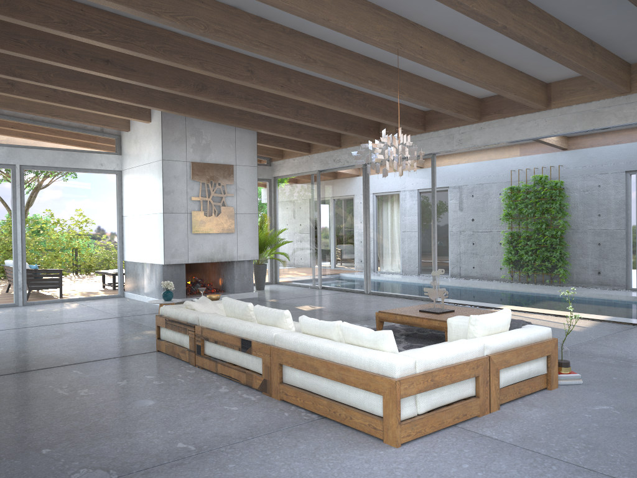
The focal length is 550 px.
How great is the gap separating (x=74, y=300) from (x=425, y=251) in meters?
7.04

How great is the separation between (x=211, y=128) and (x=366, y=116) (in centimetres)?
322

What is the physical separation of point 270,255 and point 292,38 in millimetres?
7892

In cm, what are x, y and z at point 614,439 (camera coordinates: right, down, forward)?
(188, 127, 350)

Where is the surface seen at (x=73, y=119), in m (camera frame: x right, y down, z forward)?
(-4.69, -2.28, 10.58)

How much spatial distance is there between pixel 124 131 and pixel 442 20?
24.1 ft

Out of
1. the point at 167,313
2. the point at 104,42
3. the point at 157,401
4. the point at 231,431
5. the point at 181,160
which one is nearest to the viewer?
the point at 231,431

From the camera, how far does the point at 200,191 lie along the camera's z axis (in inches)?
413

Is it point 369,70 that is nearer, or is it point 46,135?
point 369,70

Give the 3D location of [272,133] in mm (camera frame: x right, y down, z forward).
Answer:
(-901, -2077, 10869)

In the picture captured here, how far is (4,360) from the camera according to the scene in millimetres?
5964

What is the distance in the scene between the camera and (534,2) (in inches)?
228

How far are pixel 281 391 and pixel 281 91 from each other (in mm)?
5044

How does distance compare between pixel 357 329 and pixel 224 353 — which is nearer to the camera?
pixel 357 329

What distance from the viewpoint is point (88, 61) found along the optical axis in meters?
7.51

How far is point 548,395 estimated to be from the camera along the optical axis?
174 inches

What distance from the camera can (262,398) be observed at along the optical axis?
175 inches

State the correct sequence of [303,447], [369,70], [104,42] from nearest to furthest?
[303,447] < [104,42] < [369,70]

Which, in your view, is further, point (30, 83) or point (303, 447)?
point (30, 83)

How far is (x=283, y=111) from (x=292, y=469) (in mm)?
7341

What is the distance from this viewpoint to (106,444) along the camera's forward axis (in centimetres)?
353

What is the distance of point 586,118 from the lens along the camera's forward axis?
787cm

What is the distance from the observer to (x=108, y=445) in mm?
3517
